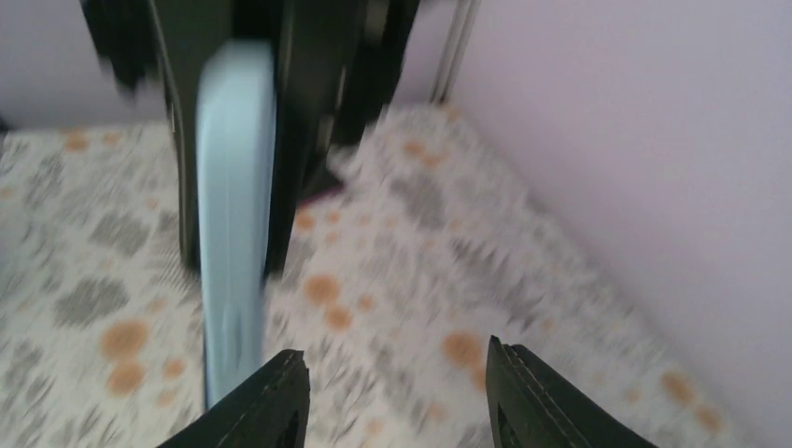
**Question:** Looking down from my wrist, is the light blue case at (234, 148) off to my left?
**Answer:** Yes.

